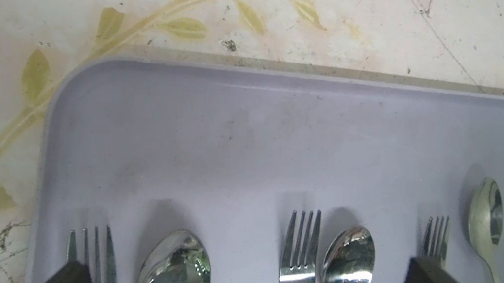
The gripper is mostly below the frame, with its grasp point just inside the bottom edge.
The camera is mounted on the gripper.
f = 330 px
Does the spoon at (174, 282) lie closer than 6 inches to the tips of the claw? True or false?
true

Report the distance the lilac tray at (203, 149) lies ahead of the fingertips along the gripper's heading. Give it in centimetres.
approx. 10.0 centimetres

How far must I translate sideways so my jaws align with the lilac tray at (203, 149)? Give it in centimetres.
left by 2.7 centimetres

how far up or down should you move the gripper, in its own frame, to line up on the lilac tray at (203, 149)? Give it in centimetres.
down by 2.9 centimetres

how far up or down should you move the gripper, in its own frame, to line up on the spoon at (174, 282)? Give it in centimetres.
down by 6.5 centimetres

